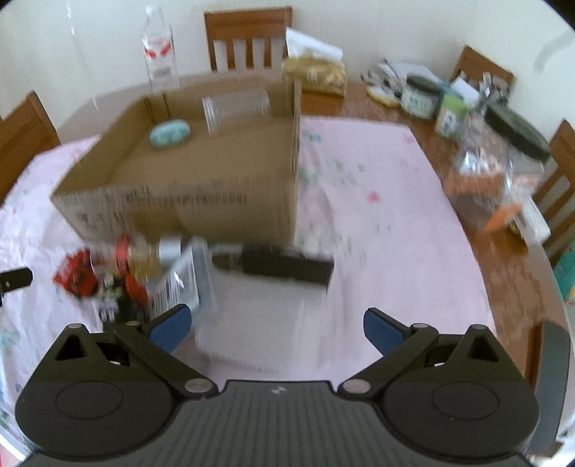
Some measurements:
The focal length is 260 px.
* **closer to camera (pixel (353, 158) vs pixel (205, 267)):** Pixel (205, 267)
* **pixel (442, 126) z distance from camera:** 38.0 cm
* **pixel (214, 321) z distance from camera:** 17.1 cm
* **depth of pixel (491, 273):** 23.3 cm
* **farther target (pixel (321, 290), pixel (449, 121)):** Pixel (449, 121)
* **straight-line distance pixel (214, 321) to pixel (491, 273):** 29.3 cm
